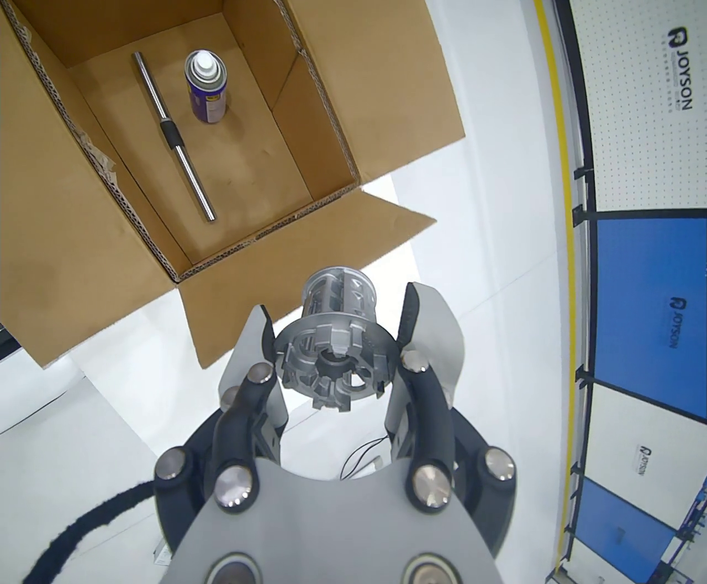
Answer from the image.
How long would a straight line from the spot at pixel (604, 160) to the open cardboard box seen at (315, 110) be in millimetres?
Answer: 2194 mm.
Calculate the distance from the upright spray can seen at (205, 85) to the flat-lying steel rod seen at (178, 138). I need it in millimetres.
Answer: 97 mm.
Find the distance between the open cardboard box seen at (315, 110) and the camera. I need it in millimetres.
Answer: 310 mm.
